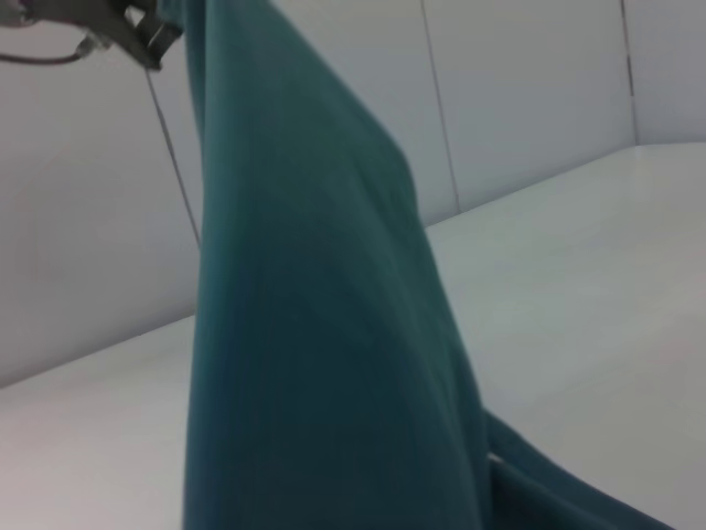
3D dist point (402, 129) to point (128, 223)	0.338 m.
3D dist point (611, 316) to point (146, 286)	0.456 m.
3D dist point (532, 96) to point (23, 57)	0.609 m.
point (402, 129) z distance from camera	0.813 m.
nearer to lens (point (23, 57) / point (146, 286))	Point (23, 57).
